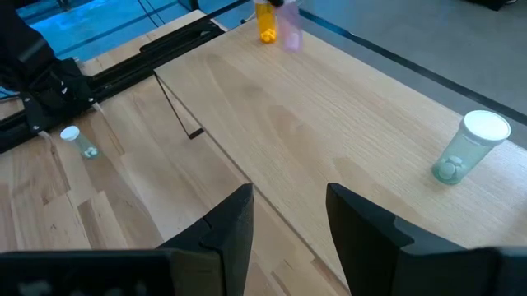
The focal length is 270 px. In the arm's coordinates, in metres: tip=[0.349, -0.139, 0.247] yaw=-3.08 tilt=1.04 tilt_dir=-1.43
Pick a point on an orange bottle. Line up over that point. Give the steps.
Orange bottle: pixel (265, 20)
Spot straight below the gripper: (303, 266)
Gap right in the picture: about -0.025 m
Gap up in the picture: about 0.289 m
Picture right, in the arm's axes = (cos(yaw), sin(yaw)) = (cos(-3.08), sin(-3.08)) = (-0.998, -0.062)
Picture up, in the arm's axes = (-sin(yaw), cos(yaw)) = (0.062, -0.998)
Move = gap right * picture right + gap up * picture up = -0.025 * (-0.998, -0.062) + 0.289 * (0.062, -0.998) = (0.043, -0.287) m
New position = tip + move = (0.349, -0.139) + (0.043, -0.287) = (0.392, -0.426) m
Distance to move = sqrt(0.043^2 + (-0.287)^2) = 0.290 m
Already lined up (within 0.02 m)? 0.290 >= 0.02, so no
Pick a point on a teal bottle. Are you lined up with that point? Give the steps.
Teal bottle: pixel (466, 147)
Spot straight below the gripper: (303, 266)
Gap right in the picture: about 0.120 m
Gap up in the picture: about 0.064 m
Picture right, in the arm's axes = (cos(yaw), sin(yaw)) = (cos(-3.08), sin(-3.08)) = (-0.998, -0.062)
Picture up, in the arm's axes = (-sin(yaw), cos(yaw)) = (0.062, -0.998)
Move = gap right * picture right + gap up * picture up = 0.120 * (-0.998, -0.062) + 0.064 * (0.062, -0.998) = (-0.116, -0.071) m
New position = tip + move = (0.349, -0.139) + (-0.116, -0.071) = (0.233, -0.210) m
Distance to move = sqrt((-0.116)^2 + (-0.071)^2) = 0.136 m
Lined up (within 0.02 m)? 0.136 >= 0.02, so no
